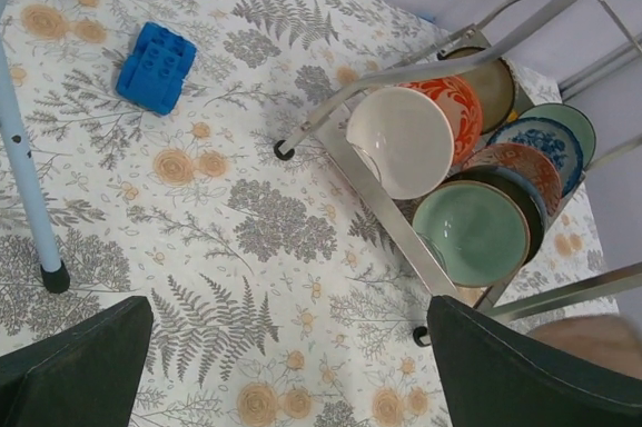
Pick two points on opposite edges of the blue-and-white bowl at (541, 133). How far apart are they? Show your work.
Physical size ≈ 10.4 cm
Edges: (510, 123), (581, 173)
Size in the image = sqrt((581 - 510)^2 + (173 - 123)^2) = 87 px
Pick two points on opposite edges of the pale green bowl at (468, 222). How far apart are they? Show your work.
Physical size ≈ 11.4 cm
Edges: (442, 186), (508, 275)
Size in the image = sqrt((508 - 442)^2 + (275 - 186)^2) = 111 px
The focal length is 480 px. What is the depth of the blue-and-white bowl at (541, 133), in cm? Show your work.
Depth = focal length * physical size / size in the image = 480 * 10.4 / 87 = 57.4 cm
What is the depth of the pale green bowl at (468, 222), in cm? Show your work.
Depth = focal length * physical size / size in the image = 480 * 11.4 / 111 = 49.3 cm
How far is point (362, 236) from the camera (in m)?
0.554
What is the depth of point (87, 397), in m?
0.103
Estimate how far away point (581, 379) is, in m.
0.080
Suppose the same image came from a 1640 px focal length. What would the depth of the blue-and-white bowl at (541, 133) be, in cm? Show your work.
Depth = focal length * physical size / size in the image = 1640 * 10.4 / 87 = 196.0 cm
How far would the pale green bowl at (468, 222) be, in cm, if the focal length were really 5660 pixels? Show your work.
Depth = focal length * physical size / size in the image = 5660 * 11.4 / 111 = 581.3 cm
